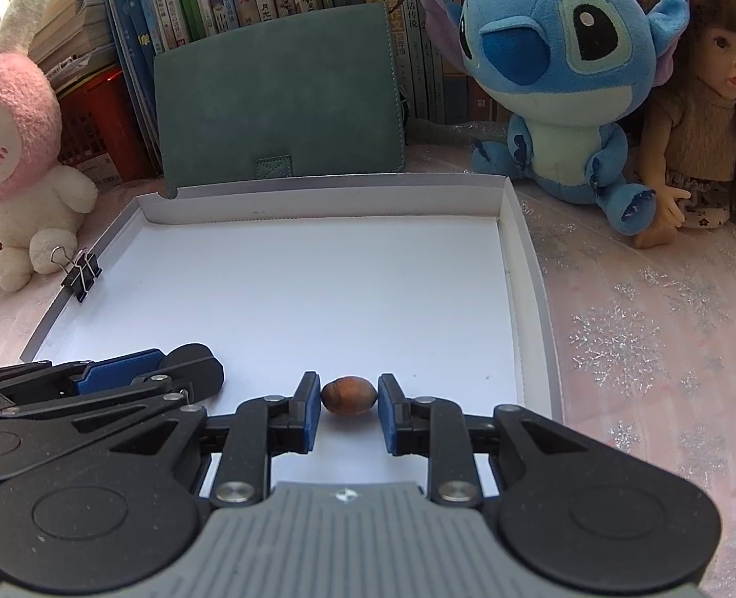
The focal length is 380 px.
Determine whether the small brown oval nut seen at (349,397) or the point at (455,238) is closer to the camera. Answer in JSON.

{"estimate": "small brown oval nut seen at (349,397)"}

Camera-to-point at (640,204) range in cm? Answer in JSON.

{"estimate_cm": 19.4}

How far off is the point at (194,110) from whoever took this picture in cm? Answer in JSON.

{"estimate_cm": 27.4}

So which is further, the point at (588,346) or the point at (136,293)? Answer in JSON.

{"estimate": "point at (136,293)"}

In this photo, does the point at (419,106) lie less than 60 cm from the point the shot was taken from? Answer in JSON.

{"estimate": true}

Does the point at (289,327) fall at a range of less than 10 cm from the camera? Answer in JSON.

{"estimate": false}

